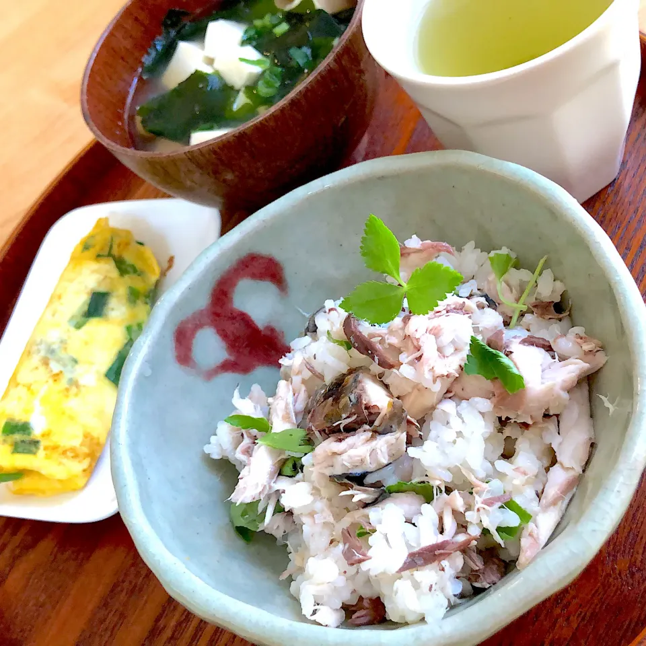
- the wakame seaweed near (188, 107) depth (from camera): 36.5 centimetres.
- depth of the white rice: 26.8 centimetres.
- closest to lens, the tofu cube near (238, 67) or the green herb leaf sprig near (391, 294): The green herb leaf sprig.
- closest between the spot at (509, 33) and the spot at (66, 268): The spot at (509, 33).
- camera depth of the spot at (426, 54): 32.3 centimetres.
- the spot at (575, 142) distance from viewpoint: 29.3 centimetres.
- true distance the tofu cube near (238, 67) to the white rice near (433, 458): 17.7 centimetres.
